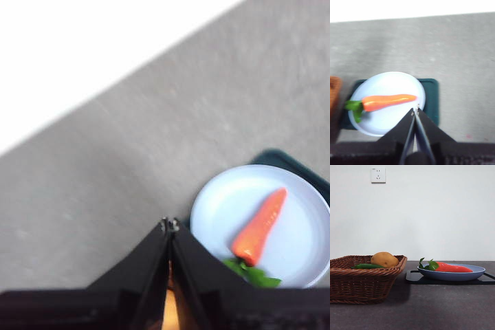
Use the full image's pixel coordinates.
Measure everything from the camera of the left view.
<question>Checking: how far is pixel (1, 131) from my camera right now?</question>
<answer>The depth is 610 mm.</answer>
<question>How far from the carrot at (260, 227) is the plate at (219, 207)?</question>
<answer>approx 79 mm</answer>
<question>How much distance lies between pixel (22, 24) and pixel (208, 311), point to point?</question>
<answer>About 573 mm apart.</answer>
